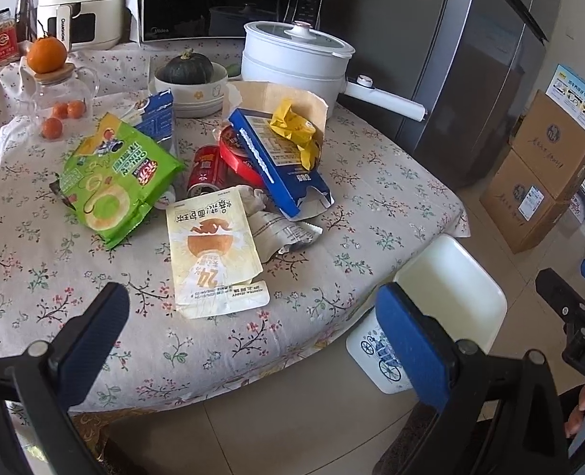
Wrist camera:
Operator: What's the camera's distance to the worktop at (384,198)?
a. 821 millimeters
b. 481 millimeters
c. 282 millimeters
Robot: b
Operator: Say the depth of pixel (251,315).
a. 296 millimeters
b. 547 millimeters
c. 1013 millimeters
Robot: a
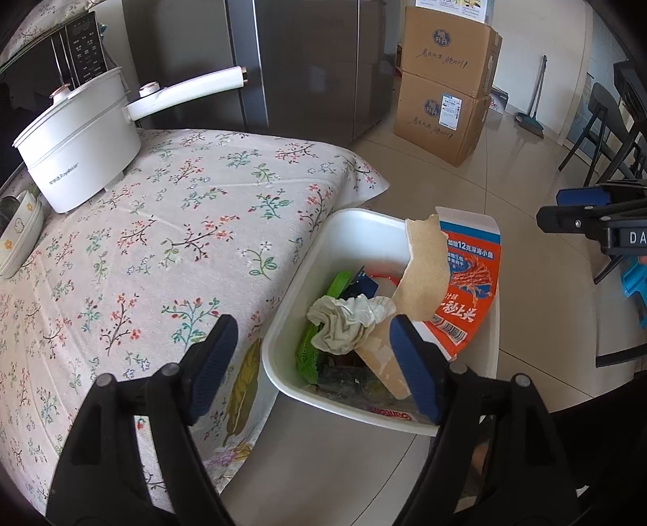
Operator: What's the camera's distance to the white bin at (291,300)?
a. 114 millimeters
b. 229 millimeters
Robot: b
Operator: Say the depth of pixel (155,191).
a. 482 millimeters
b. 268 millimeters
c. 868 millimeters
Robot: b
